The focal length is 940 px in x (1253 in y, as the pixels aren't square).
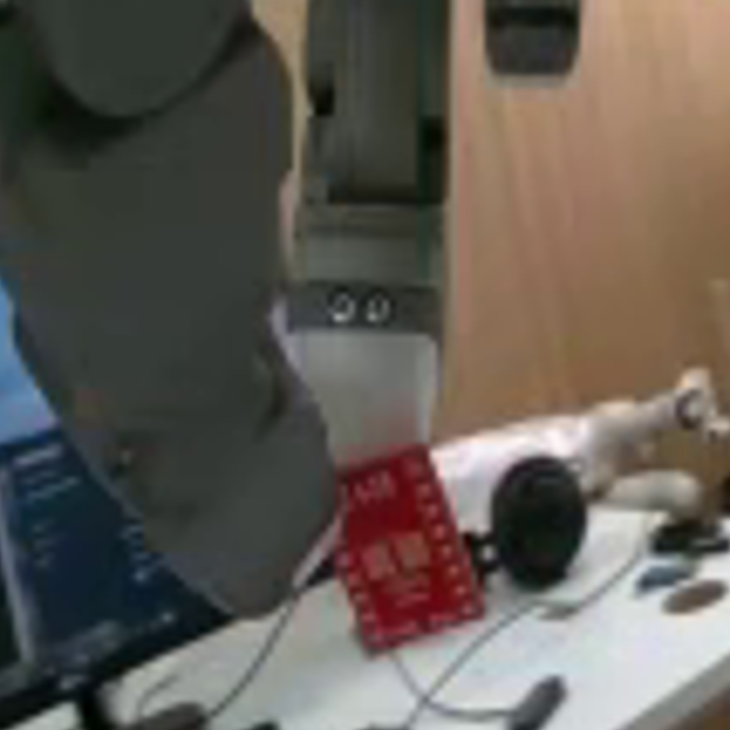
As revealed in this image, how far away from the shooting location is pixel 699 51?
3.26 metres

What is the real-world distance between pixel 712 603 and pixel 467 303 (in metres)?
2.04

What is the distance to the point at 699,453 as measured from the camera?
3161 mm

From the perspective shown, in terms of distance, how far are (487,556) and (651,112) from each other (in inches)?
95.65

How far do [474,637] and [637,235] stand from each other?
2365 mm

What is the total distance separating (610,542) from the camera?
3.424 ft

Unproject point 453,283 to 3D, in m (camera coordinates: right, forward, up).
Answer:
(0.270, 2.799, 0.186)

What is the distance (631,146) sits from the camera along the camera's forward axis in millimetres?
3109

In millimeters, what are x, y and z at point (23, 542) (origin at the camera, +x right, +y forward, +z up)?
(-314, 916, -124)

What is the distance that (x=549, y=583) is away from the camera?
993 millimetres

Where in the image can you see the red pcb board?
(412, 556)

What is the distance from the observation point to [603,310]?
300.2 cm

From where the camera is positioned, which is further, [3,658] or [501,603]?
[501,603]

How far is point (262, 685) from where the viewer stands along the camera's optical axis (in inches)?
40.88

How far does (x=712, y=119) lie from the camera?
10.682 ft

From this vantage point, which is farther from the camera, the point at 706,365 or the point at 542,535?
the point at 706,365

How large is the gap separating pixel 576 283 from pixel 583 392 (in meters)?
0.27
